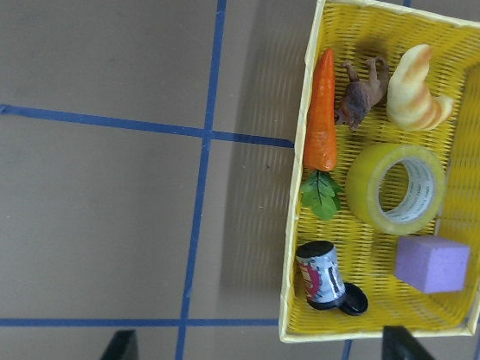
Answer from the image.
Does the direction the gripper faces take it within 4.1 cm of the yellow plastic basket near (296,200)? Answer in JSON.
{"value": false}
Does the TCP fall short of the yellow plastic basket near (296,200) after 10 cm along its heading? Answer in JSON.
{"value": true}
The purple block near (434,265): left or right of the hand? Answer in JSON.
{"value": "right"}
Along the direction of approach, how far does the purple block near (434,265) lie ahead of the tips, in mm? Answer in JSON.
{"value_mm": 330}
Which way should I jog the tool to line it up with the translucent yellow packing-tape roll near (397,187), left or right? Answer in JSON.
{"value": "right"}
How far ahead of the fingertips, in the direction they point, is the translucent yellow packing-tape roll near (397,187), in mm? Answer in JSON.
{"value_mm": 387}
